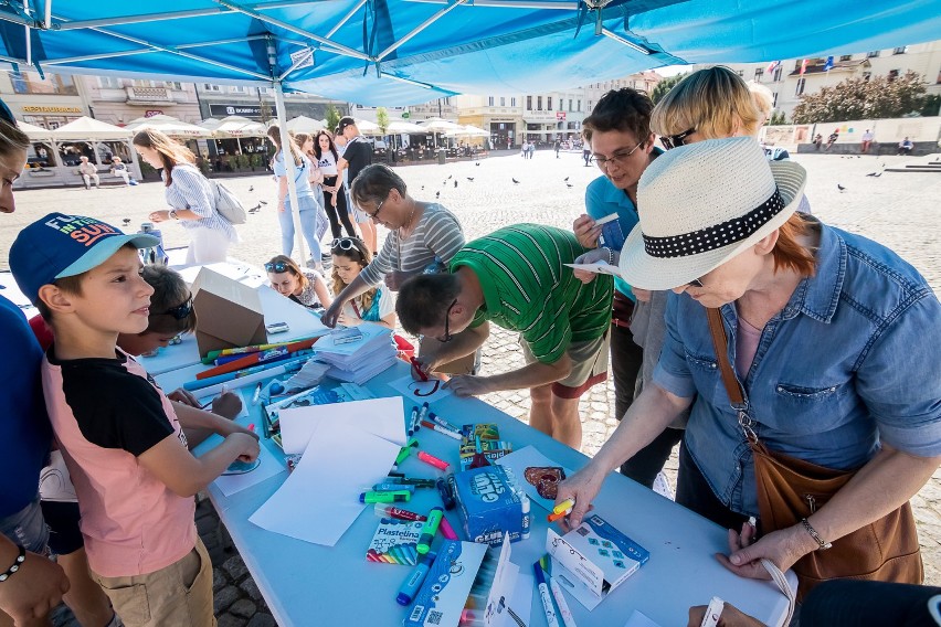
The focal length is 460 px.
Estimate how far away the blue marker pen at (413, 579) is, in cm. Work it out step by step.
Opposite edges: (431, 551), (401, 605)
Real size parallel to the image plane ≈ 13.6 cm
Apparent size = √((431 - 401)² + (605 - 551)²) = 62 px
Distance from the camera = focal length · real size / apparent size = 460 · 13.6 / 62 = 100.9 cm
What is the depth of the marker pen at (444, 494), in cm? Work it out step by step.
Opposite edges: (441, 477), (451, 510)
Real size parallel to the image plane ≈ 9.4 cm
Apparent size = √((451 - 441)² + (510 - 477)²) = 34 px
Distance from the camera = focal length · real size / apparent size = 460 · 9.4 / 34 = 127.2 cm
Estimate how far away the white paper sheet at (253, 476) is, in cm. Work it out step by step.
Opposite edges: (211, 491), (269, 449)
Real size parallel to the image plane ≈ 21.7 cm
Apparent size = √((269 - 211)² + (491 - 449)²) = 72 px
Distance from the camera = focal length · real size / apparent size = 460 · 21.7 / 72 = 138.6 cm
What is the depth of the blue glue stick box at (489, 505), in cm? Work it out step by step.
Opposite edges: (492, 465), (492, 546)
Real size parallel to the image plane ≈ 19.5 cm
Apparent size = 546 - 465 = 81 px
Distance from the camera = focal length · real size / apparent size = 460 · 19.5 / 81 = 110.7 cm
